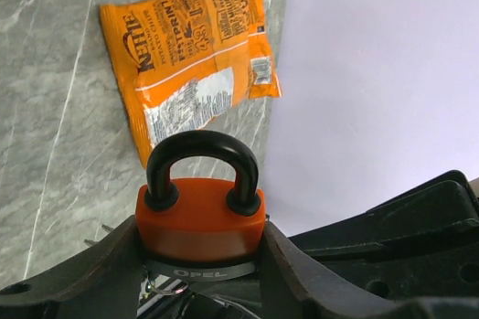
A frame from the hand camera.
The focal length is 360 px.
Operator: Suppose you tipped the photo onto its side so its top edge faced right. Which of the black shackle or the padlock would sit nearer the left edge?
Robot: the padlock
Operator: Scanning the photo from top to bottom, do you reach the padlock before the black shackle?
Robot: no
